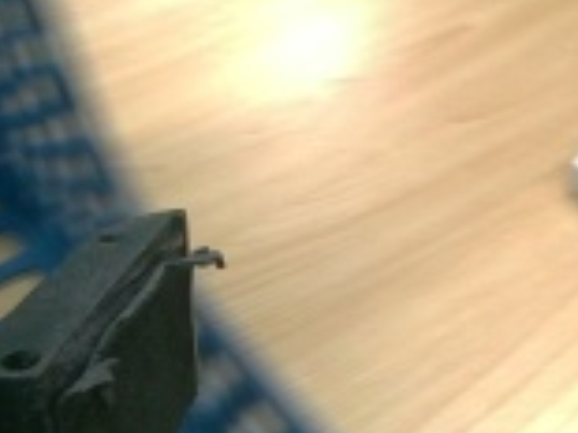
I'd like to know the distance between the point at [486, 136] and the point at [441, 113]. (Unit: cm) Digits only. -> 2.4
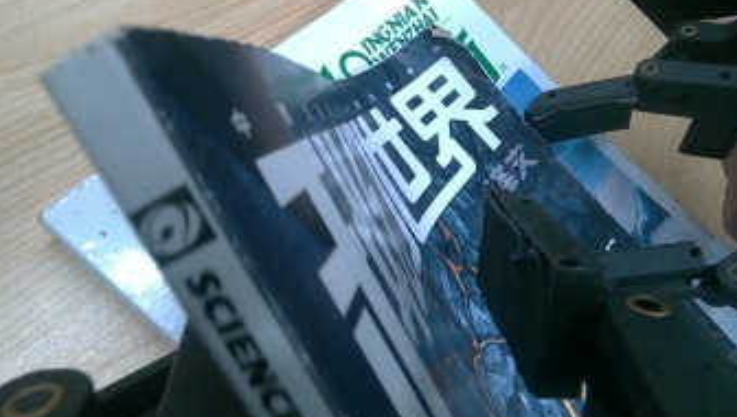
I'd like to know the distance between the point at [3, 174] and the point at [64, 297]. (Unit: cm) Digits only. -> 4.1
